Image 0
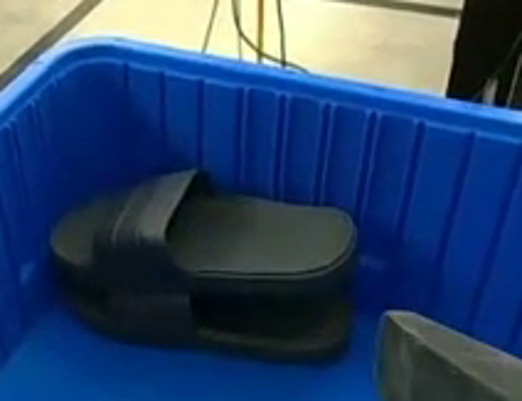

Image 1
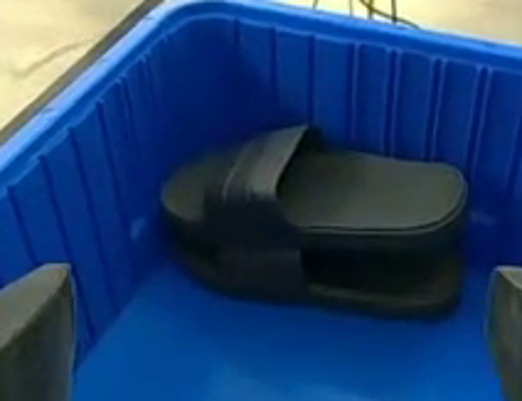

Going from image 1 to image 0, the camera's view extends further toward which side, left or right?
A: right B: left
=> A
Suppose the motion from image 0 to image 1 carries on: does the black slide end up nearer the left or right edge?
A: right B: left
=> A
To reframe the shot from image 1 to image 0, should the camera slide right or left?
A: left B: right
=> B
